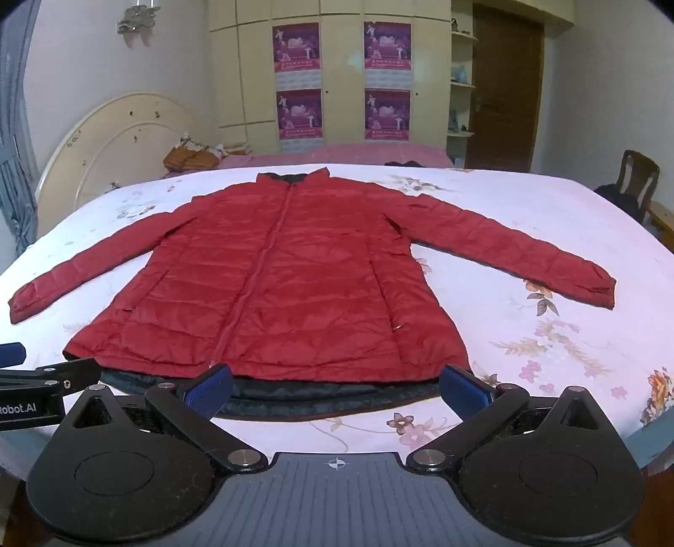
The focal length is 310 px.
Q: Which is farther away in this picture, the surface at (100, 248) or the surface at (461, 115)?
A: The surface at (461, 115).
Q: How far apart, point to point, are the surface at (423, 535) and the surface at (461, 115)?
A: Approximately 339.9 centimeters.
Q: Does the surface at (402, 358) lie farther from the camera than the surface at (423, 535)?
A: Yes.
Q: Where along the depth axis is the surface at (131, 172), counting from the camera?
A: Approximately 148.1 centimeters.
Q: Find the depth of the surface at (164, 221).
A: Approximately 57.9 centimeters.
